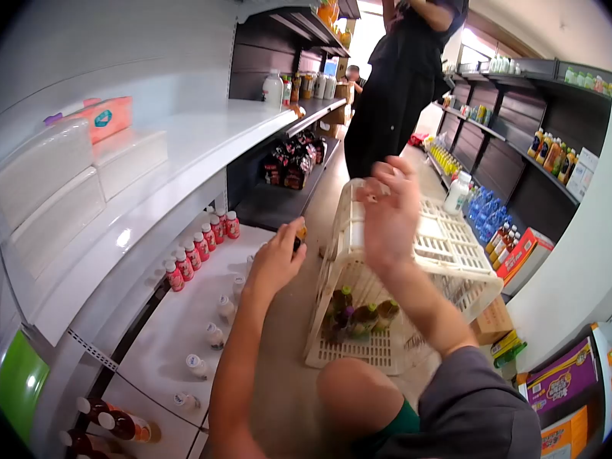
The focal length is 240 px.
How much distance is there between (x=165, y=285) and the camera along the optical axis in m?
0.900

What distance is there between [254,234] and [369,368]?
2.575ft

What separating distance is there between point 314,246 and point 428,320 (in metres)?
0.951

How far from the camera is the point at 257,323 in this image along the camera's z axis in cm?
35.5

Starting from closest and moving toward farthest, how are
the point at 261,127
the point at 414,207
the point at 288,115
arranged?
1. the point at 414,207
2. the point at 261,127
3. the point at 288,115

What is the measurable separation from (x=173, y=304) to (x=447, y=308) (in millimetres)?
822

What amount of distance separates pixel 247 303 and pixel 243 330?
0.046 m

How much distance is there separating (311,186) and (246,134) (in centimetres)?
101.3

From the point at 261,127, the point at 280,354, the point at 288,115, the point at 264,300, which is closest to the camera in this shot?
the point at 264,300

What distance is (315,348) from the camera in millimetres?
804

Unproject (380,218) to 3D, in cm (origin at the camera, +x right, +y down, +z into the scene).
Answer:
(9.2, -1.4, 28.4)

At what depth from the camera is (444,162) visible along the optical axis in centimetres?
223.3

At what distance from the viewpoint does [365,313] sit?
785 mm

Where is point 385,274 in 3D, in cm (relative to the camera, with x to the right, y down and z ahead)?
(9.4, 5.3, 26.6)

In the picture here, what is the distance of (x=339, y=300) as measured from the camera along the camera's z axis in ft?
2.738

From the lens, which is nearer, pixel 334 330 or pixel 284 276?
pixel 284 276

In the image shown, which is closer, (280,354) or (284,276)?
(284,276)

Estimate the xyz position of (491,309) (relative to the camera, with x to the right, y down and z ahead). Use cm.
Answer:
(93.8, 41.0, 86.7)

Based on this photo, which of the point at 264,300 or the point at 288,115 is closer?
the point at 264,300

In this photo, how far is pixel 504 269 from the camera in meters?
0.991

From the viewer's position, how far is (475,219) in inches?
57.28

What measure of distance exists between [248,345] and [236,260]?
0.583m

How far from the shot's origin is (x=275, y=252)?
0.403 metres
